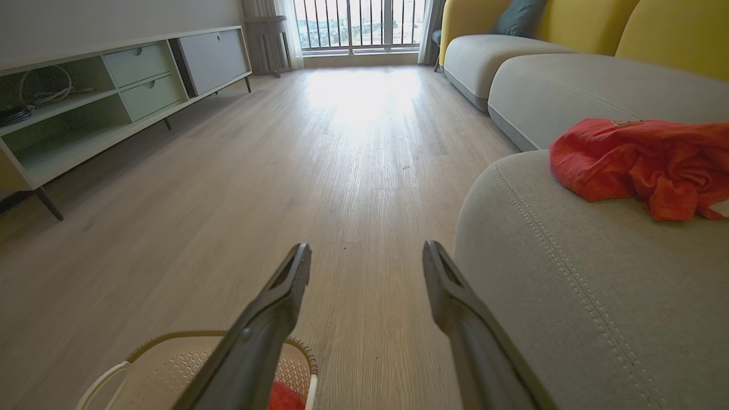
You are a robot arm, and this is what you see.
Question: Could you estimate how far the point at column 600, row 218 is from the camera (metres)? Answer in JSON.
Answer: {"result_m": 0.29}

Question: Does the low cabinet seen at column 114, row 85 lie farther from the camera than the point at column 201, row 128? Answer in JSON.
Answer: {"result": false}

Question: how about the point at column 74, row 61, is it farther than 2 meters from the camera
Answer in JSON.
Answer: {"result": false}

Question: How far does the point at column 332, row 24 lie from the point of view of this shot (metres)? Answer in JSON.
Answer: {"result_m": 3.40}

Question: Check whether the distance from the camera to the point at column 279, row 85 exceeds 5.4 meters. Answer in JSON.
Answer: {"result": false}

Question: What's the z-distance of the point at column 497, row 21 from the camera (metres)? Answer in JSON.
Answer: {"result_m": 2.29}

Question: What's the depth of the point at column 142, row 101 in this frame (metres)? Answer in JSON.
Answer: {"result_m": 1.34}

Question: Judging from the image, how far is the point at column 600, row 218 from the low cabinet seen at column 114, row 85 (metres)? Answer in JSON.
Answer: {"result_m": 1.69}

